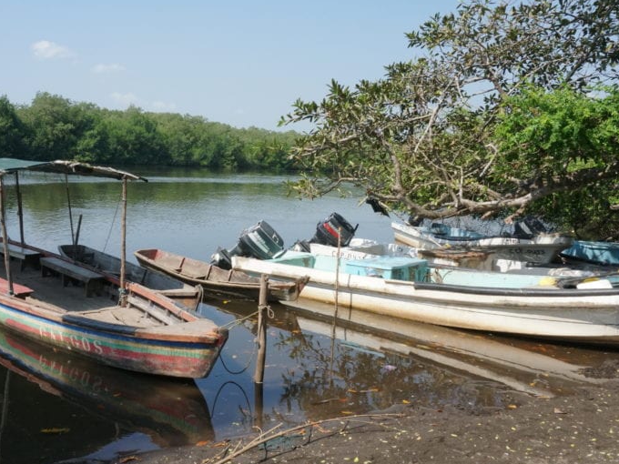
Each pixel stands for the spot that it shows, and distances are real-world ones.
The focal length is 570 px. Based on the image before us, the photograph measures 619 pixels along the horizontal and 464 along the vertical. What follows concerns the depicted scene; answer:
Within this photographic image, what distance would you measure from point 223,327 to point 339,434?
8.39 ft

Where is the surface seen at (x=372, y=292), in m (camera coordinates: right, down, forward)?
(1.55, 1.51, 14.40)

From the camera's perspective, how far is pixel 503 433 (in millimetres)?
7453

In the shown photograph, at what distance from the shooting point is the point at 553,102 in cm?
1077

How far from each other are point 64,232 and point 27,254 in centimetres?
1070

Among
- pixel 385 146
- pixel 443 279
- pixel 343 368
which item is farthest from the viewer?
pixel 443 279

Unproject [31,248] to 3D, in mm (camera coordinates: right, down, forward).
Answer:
(-7251, 442, 14288)

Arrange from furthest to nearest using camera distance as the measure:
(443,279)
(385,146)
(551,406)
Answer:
1. (443,279)
2. (385,146)
3. (551,406)

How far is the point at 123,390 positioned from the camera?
9.06 metres

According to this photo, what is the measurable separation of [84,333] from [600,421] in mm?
7854

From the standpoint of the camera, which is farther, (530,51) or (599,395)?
(530,51)

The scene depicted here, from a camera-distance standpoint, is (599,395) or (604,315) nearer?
(599,395)

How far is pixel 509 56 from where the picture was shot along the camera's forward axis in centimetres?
1380

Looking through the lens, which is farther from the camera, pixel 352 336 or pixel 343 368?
pixel 352 336

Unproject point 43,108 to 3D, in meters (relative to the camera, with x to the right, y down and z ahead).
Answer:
(-37.09, -17.20, 76.35)

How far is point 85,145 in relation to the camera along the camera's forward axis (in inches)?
2910

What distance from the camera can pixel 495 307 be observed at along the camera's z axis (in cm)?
1278

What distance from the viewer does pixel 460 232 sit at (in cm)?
2332

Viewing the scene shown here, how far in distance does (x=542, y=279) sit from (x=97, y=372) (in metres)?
9.78

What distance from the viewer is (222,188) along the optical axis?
52.4 m

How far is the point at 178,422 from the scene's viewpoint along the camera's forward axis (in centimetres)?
817

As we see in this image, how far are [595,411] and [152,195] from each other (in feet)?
123

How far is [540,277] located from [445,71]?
528cm
